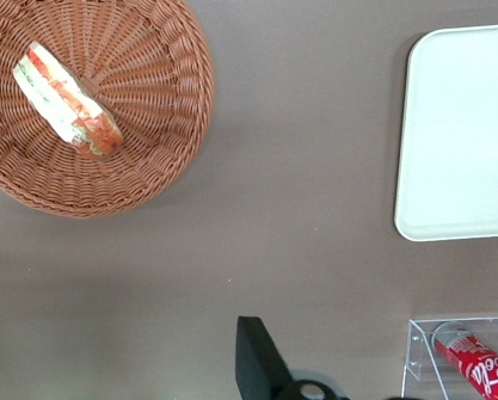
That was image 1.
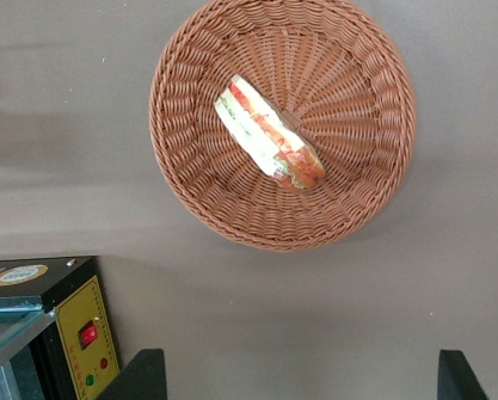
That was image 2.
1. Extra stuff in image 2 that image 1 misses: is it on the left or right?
left
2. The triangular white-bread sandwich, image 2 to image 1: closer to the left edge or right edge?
left edge
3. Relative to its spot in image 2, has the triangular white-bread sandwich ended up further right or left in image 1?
left
